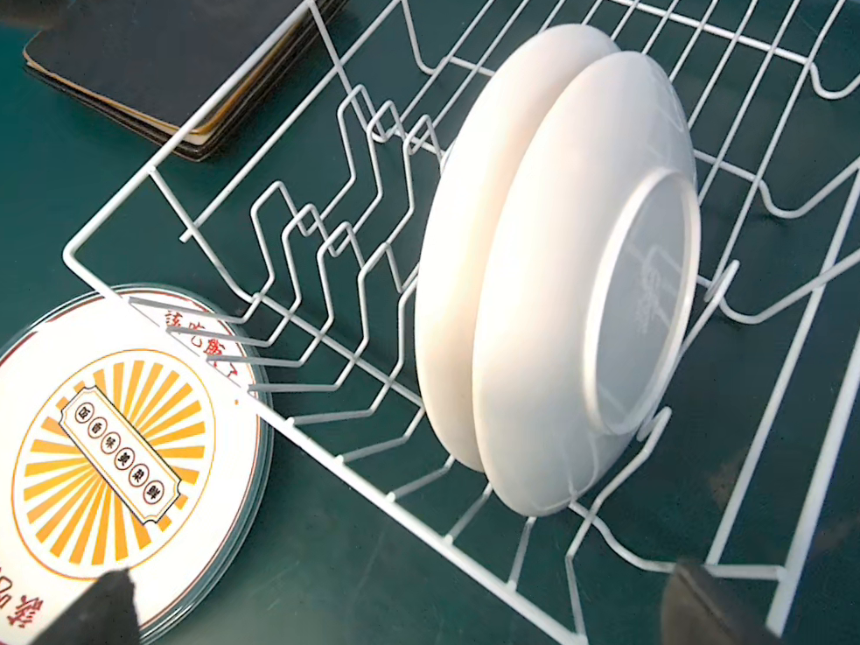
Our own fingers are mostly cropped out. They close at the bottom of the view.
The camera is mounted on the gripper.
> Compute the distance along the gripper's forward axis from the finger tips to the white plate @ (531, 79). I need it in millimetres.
166 millimetres
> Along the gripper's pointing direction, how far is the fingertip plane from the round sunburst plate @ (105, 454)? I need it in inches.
8.3 inches
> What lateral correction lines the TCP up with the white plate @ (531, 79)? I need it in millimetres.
57 millimetres right
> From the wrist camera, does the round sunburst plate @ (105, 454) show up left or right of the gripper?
left
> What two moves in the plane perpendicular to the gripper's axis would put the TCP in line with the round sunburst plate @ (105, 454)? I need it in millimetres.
169 millimetres left / 175 millimetres down
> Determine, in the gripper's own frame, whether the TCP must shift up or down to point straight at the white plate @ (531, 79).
up
